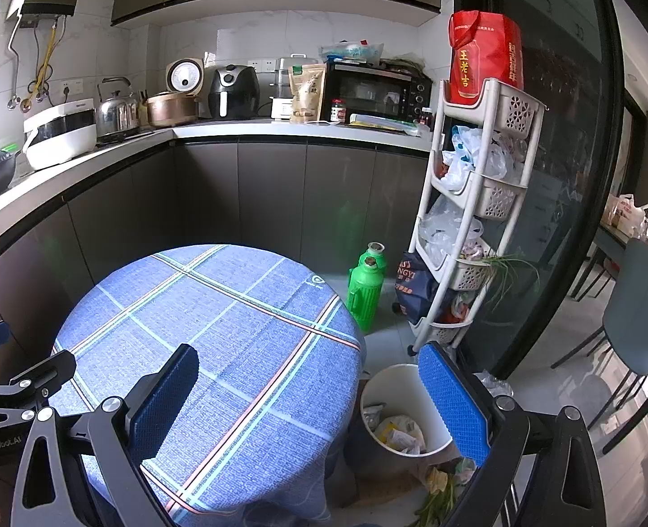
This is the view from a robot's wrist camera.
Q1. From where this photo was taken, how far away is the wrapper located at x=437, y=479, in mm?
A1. about 554 mm

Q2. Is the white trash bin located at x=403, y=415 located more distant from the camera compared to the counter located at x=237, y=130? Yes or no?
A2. no

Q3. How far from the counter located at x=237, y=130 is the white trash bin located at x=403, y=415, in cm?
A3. about 119.4 cm

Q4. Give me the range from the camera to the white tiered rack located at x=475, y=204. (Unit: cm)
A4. about 72.6 cm

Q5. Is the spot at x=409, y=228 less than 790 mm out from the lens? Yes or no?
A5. no

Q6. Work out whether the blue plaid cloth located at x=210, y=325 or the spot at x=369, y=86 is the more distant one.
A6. the spot at x=369, y=86

